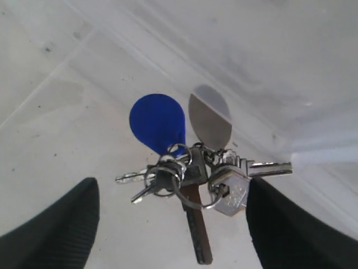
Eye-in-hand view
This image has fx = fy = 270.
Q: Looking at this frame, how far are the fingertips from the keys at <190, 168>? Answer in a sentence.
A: From the end effector fingertips to the keys at <190, 168> it is 3.7cm.
